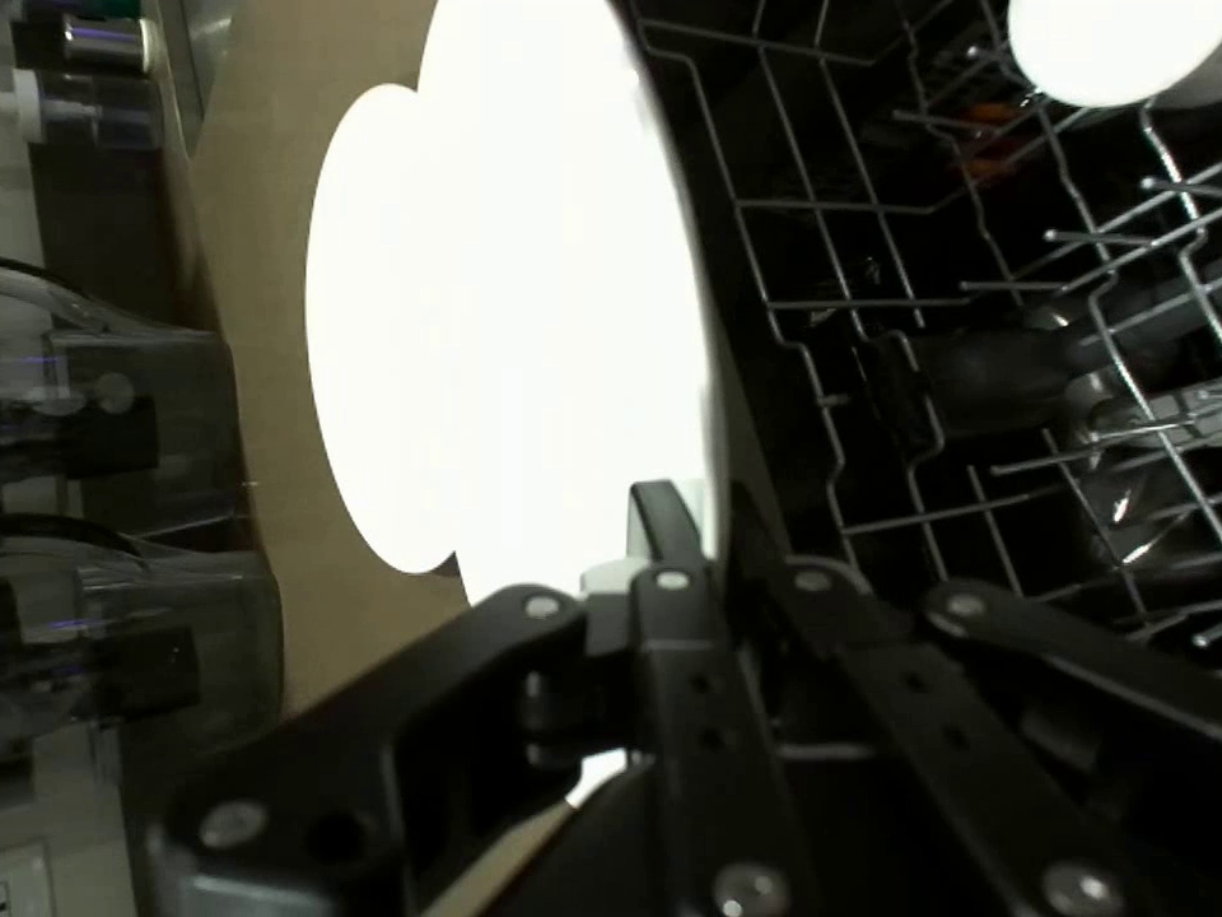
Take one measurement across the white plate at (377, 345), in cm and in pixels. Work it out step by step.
Physical size: about 19.6 cm
Edge pixels: (348, 111), (414, 572)
Apparent size = sqrt((414 - 348)^2 + (572 - 111)^2) = 466 px
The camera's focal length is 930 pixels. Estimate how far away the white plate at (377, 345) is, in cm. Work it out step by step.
Distance = focal length * physical size / apparent size = 930 * 19.6 / 466 = 39.1 cm
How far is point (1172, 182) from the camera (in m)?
0.43
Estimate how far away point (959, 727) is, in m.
0.09
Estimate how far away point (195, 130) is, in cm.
75.4
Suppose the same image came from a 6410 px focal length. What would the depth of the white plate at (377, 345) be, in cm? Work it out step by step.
Distance = focal length * physical size / apparent size = 6410 * 19.6 / 466 = 269.6 cm
